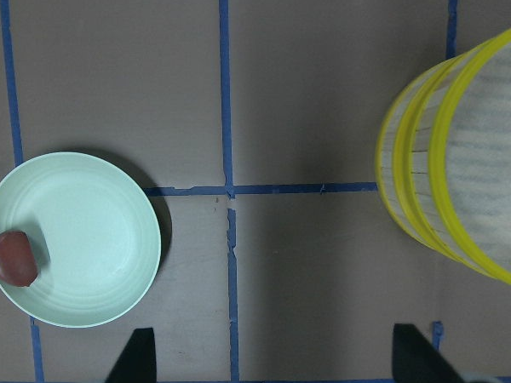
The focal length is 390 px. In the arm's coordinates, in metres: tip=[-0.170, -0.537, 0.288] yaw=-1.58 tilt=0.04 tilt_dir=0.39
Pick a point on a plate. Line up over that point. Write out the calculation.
Plate: pixel (86, 216)
Spot straight below the gripper: (257, 225)
Gap right in the image ≈ -0.198 m
Gap up in the image ≈ 0.014 m
Image right, in the arm's axes = (cos(yaw), sin(yaw)) = (cos(-1.58), sin(-1.58)) = (-0.009, -1.000)
Image up, in the arm's axes = (-sin(yaw), cos(yaw)) = (1.000, -0.009)
Move = gap right * image right + gap up * image up = -0.198 * (-0.009, -1.000) + 0.014 * (1.000, -0.009) = (0.016, 0.198) m
Target = tip + move = (-0.170, -0.537) + (0.016, 0.198) = (-0.154, -0.339) m
Distance to move = sqrt(0.016^2 + 0.198^2) = 0.199 m
Lined up before the move (within 0.02 m)? 0.199 >= 0.02, so no
